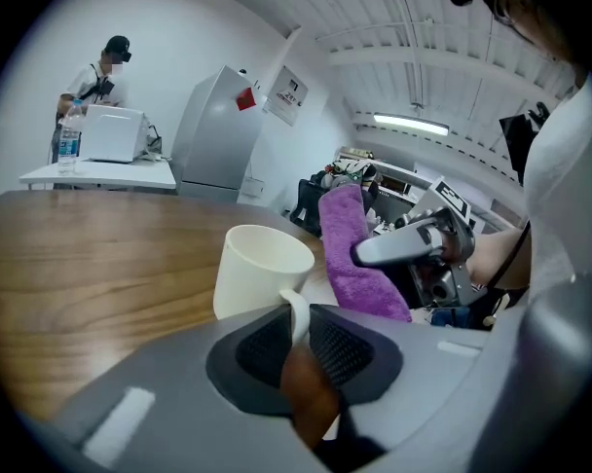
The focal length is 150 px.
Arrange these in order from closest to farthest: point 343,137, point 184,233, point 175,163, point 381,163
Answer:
1. point 184,233
2. point 175,163
3. point 381,163
4. point 343,137

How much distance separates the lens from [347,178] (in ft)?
3.291

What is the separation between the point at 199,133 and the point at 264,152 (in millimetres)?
980

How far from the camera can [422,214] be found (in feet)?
0.513

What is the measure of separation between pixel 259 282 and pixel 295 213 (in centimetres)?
248.6

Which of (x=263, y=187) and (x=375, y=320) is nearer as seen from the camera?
(x=375, y=320)

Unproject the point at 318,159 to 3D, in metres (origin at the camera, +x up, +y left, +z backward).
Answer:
(1.427, -0.420, -2.492)

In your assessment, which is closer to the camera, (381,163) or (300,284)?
(300,284)

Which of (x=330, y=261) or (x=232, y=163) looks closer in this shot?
(x=330, y=261)

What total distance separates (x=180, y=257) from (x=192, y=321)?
114mm

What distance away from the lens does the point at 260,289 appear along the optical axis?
11.3 cm

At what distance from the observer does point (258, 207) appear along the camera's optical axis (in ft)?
2.159

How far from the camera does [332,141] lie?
2564 mm

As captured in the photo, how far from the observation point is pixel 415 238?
119 mm

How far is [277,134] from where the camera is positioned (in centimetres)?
162.6

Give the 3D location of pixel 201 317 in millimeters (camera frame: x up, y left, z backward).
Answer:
(-88, 102, -132)

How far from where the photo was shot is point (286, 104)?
1449mm

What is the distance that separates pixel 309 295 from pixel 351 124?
12.943ft

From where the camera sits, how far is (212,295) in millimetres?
164

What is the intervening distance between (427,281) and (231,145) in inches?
52.44

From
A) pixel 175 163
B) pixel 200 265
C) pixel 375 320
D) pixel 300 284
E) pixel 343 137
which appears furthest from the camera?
pixel 343 137

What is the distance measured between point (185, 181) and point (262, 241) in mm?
1115

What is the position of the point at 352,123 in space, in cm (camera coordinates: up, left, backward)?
(266.8, -133.8, -279.7)
